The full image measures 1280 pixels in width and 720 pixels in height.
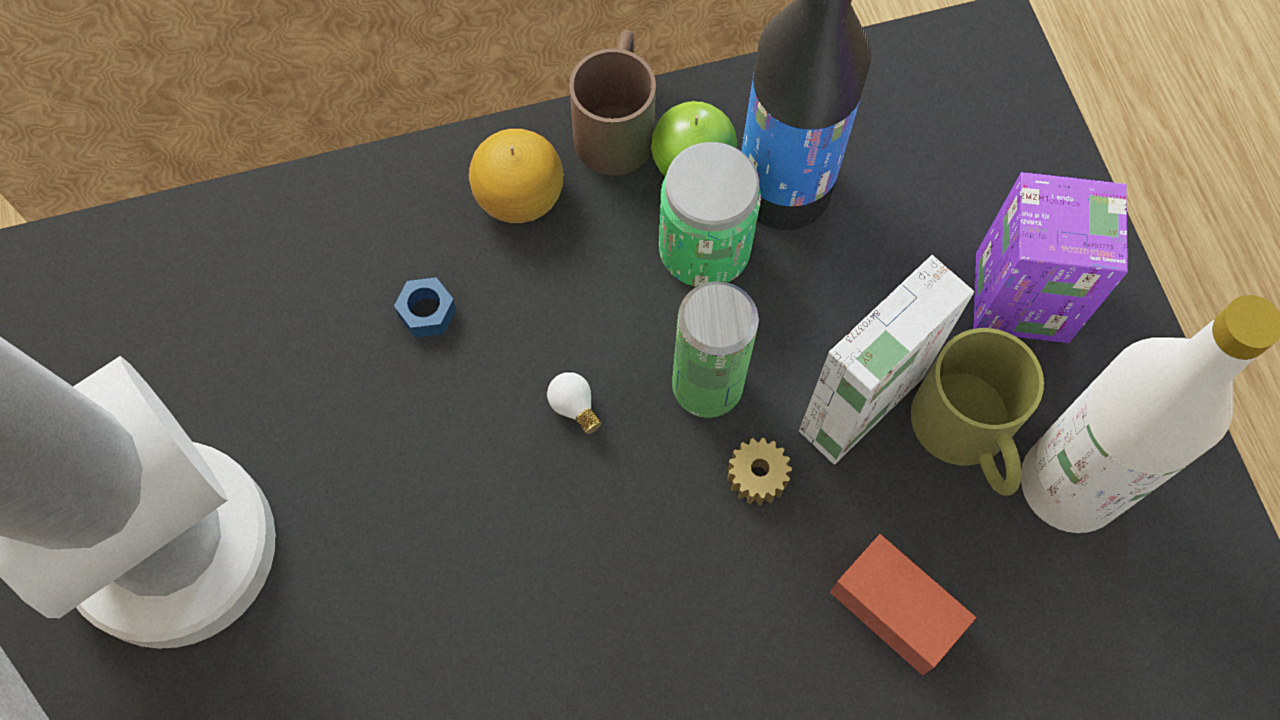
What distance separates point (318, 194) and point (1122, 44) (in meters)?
1.47

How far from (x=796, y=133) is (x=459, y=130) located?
0.30 metres

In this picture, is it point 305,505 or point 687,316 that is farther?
point 305,505

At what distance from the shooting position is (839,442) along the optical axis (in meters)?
0.93

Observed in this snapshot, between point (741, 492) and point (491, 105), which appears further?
point (491, 105)

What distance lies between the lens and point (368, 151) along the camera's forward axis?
1.06 m

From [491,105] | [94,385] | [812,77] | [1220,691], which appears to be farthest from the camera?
[491,105]

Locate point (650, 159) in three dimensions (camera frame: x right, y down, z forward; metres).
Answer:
(0.008, -0.162, 1.061)

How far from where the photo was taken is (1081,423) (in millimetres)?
836

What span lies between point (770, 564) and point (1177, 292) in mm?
1204

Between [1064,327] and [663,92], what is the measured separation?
1.216ft

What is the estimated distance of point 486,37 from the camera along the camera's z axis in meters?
1.52

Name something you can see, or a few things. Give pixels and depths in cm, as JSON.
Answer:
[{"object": "can", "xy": [713, 348], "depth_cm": 85.8}, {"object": "bulb", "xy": [573, 400], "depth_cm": 95.5}]

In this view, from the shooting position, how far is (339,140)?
5.358 ft

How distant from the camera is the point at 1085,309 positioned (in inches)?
37.28

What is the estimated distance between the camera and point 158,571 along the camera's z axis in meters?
0.85

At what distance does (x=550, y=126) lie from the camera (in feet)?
3.51

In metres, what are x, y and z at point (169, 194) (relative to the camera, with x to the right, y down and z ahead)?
(-0.374, -0.131, 1.046)
